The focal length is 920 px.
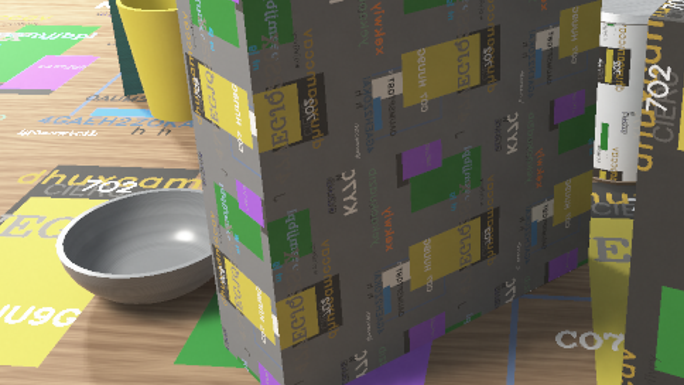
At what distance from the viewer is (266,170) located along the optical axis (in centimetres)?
35.0

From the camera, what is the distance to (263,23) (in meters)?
0.326

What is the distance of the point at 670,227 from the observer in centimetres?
33.0

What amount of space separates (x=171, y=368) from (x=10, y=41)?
0.557 metres

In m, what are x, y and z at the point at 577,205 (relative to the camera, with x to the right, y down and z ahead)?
(0.120, 0.007, 0.462)

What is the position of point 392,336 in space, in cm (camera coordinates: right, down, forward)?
(2.3, 6.5, 42.0)

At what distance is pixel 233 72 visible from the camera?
34.2 cm

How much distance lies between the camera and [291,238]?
1.208 ft

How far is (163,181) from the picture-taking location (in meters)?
0.607

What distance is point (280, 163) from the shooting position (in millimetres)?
352

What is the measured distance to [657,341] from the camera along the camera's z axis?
354 mm

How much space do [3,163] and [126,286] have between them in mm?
241

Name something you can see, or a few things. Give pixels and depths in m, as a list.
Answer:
- bowl (140, 246): 0.523 m
